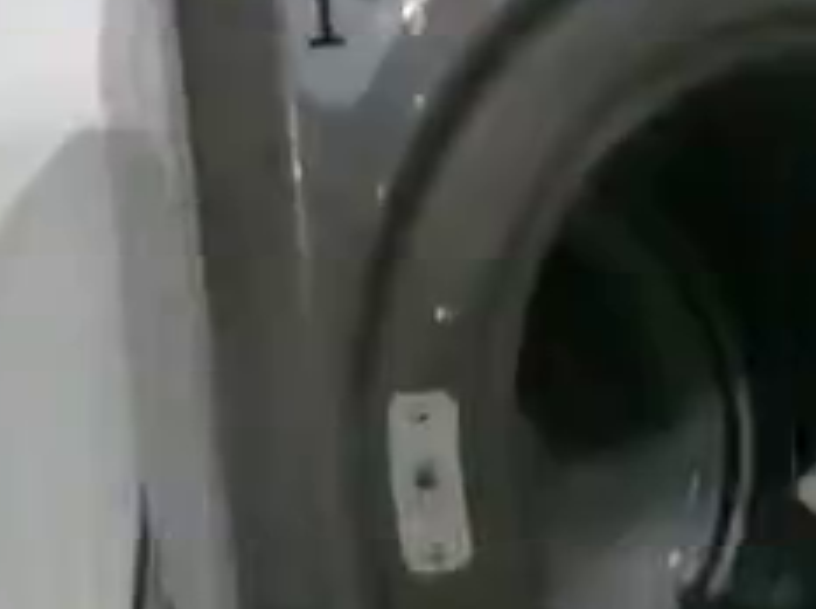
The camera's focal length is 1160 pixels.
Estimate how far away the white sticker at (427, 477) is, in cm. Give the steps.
True size ≈ 8.4 cm
Edges: (418, 395), (438, 572)
Size in the image = √((438 - 418)² + (572 - 395)²) = 178 px
Distance = focal length × true size / size in the image = 1160 × 8.4 / 178 = 54.7 cm
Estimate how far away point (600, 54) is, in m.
0.566
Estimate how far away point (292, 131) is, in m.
0.533
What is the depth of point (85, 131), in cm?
131.1
